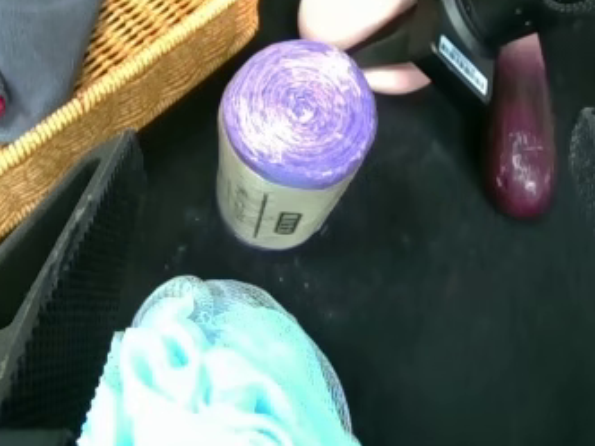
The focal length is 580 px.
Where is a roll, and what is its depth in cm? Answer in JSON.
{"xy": [298, 106], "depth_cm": 22.9}
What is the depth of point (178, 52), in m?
0.296
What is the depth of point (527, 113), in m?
0.342
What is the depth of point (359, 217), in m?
0.335
